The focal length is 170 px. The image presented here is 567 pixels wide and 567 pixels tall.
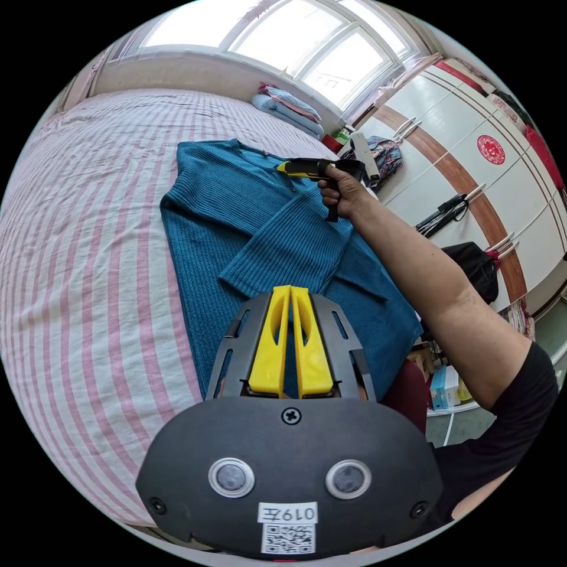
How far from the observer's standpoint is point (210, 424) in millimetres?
42

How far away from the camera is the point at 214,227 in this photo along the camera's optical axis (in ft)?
0.876

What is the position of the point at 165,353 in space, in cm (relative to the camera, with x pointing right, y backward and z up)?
(-14.8, -16.2, -7.9)

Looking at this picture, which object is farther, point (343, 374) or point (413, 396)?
point (413, 396)

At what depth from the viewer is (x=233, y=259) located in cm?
25.9

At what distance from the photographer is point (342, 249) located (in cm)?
44.5

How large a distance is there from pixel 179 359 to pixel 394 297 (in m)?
0.618

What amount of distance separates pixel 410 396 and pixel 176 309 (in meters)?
0.656

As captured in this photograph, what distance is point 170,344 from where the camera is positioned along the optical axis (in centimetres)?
17.1

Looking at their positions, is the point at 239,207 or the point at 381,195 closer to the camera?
the point at 239,207

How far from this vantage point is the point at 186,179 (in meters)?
0.247

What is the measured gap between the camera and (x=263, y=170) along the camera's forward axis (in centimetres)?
45.9

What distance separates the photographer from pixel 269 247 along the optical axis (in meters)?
0.303

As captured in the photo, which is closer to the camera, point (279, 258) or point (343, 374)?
point (343, 374)

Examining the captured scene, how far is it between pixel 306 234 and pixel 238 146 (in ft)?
1.390

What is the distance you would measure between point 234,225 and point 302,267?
0.504ft

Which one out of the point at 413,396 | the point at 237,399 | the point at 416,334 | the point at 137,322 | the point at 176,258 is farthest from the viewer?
the point at 416,334

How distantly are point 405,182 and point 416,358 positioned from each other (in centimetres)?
238.8

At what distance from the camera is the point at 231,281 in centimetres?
23.6

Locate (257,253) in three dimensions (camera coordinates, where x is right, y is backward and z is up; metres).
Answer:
(-0.050, -0.287, 0.063)

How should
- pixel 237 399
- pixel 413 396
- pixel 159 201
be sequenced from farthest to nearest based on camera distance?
1. pixel 413 396
2. pixel 159 201
3. pixel 237 399

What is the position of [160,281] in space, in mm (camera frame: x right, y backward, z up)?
(-176, -194, 10)

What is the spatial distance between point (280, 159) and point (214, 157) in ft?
1.137
